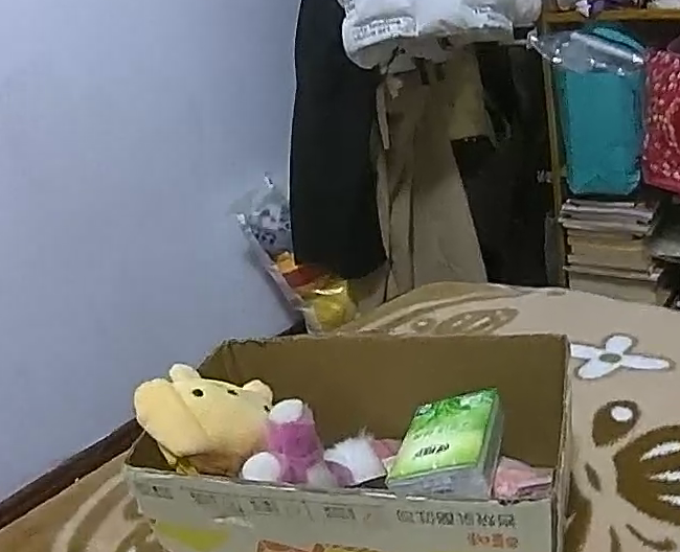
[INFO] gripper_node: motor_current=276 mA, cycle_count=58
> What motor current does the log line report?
The log line reports a motor current of 276 mA.
> Depth reading at the surface at column 622, row 409 (mm)?
It's about 465mm away.
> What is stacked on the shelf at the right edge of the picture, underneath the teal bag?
It is a stack of books or papers.
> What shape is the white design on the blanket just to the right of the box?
A four-petaled flower
> Which is farther out, the surface at column 109, row 155 or the point near column 200, row 414?
My answer is the surface at column 109, row 155.
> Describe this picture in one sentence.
An open cardboard box holding soft toys and a green package sits on a patterned blanket, with hanging clothes and a shelf behind it.
